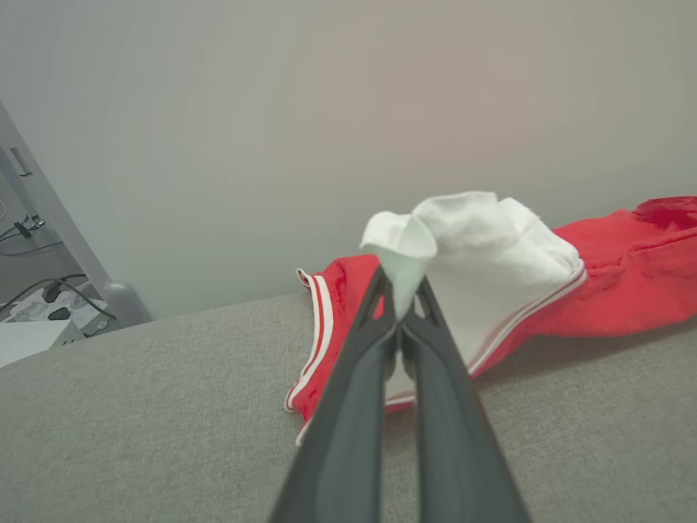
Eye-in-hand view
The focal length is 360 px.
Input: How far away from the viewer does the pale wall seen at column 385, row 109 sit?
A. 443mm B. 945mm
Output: A
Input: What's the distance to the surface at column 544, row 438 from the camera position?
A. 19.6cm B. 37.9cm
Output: A
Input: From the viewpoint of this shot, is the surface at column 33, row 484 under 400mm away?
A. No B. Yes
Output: B
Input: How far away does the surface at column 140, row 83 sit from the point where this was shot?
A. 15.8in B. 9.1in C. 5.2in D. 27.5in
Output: A
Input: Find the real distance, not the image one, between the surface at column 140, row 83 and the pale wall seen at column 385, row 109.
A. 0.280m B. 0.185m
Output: A
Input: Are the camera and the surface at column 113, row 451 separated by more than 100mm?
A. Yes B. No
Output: A
